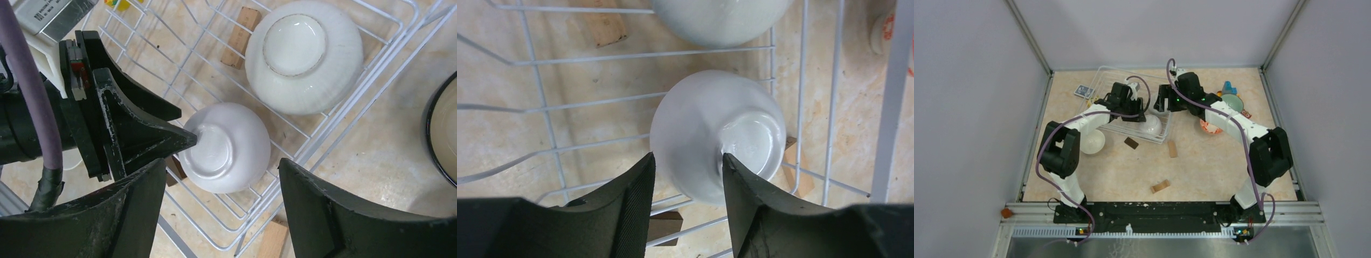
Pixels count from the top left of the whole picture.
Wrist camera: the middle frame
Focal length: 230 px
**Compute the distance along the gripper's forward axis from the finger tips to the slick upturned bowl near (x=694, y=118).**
2 centimetres

